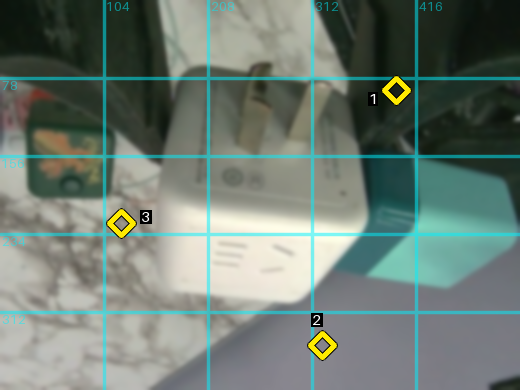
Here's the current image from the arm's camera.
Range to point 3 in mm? 499 mm
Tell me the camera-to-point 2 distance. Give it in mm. 685 mm
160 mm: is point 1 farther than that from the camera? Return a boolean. false
